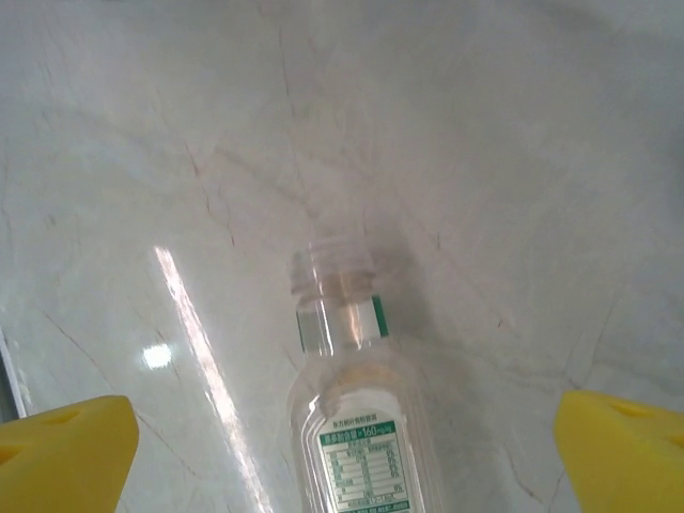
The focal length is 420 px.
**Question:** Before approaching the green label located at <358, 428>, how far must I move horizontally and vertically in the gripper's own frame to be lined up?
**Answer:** 0.3 inches to the right and 2.1 inches down

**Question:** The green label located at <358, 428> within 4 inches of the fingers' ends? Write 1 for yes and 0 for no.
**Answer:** 1

